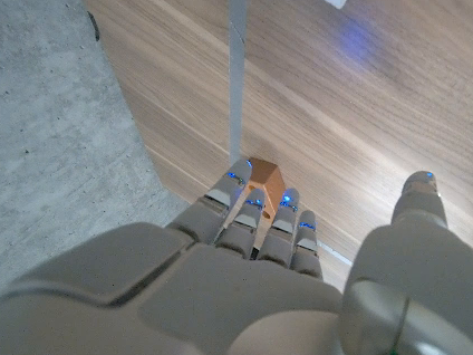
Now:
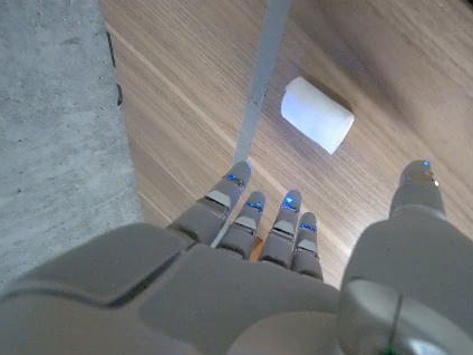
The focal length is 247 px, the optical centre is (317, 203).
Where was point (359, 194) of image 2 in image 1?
[382, 66]
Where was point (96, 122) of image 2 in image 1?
[80, 65]
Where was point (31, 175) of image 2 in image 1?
[33, 134]
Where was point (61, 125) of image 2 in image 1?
[44, 71]
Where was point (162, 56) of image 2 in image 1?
out of view
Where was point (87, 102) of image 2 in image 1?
[63, 39]
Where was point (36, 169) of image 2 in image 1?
[35, 126]
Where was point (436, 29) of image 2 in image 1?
out of view
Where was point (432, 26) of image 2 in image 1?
out of view
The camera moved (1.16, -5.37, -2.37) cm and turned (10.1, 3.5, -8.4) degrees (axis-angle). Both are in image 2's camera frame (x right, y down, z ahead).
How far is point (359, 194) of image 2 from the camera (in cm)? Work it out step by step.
In image 1: (382, 66)
Lens distortion: small, but non-square pixels can throw off triangulation
Depth by eye ≈ 25.8 cm
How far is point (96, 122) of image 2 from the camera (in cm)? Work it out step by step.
In image 1: (80, 65)
Lens distortion: small, but non-square pixels can throw off triangulation
Depth by eye ≈ 40.7 cm
